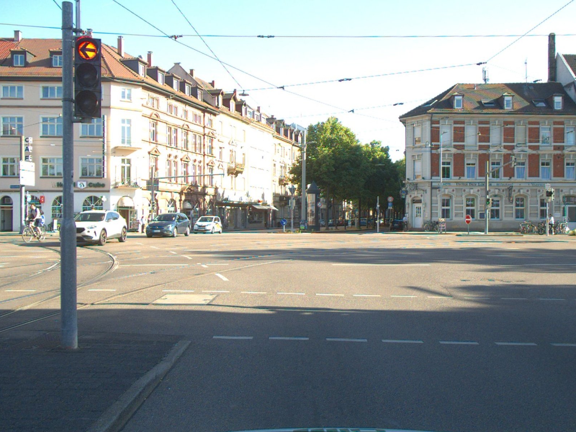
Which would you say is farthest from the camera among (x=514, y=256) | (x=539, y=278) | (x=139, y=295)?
(x=514, y=256)

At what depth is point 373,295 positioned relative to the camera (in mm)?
10747

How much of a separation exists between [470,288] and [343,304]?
3.60 m

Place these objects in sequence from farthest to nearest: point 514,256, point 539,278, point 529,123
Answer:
1. point 529,123
2. point 514,256
3. point 539,278

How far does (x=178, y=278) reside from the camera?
12958mm

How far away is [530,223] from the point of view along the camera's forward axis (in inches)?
2051

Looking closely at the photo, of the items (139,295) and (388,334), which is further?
(139,295)

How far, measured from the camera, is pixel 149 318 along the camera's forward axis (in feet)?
25.9

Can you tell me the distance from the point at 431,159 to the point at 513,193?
866 cm

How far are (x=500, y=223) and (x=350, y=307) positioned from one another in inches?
2047

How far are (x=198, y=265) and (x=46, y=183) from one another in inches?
1856

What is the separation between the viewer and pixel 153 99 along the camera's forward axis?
61.9m

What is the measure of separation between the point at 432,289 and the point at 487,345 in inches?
187

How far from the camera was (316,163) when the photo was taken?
6799 centimetres

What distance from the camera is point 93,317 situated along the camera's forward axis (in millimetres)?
8037

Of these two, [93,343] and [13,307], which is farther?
[13,307]

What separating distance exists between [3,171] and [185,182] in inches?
768

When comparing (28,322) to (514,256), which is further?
(514,256)

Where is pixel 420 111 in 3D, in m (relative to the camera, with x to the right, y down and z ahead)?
(13.41, -10.08, 58.42)

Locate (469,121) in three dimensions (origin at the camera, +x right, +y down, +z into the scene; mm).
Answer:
(18092, -8972, 57286)

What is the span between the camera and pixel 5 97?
58.4m

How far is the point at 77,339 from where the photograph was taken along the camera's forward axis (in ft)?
20.5

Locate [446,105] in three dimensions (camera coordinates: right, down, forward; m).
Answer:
(16.09, -10.67, 58.29)
